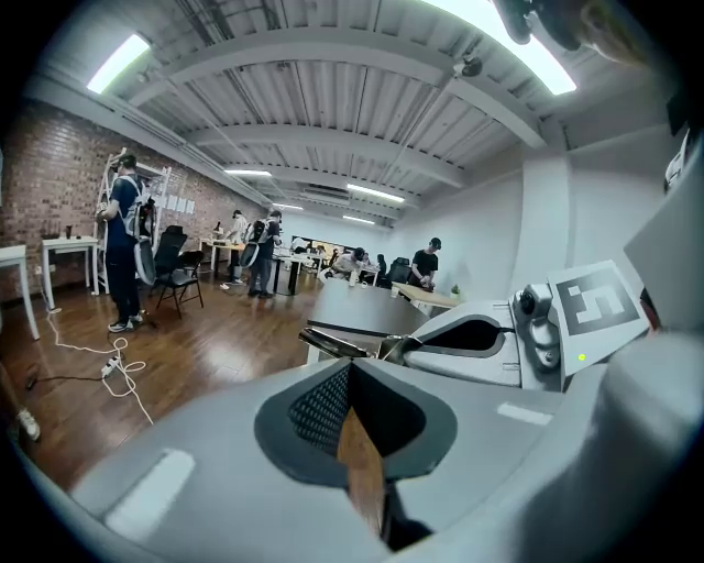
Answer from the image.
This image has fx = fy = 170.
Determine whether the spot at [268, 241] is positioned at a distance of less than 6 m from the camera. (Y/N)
Y

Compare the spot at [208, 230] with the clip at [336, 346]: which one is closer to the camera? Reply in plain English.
That would be the clip at [336, 346].

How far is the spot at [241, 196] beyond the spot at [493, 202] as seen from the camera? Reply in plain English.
Roughly 3.12 m.

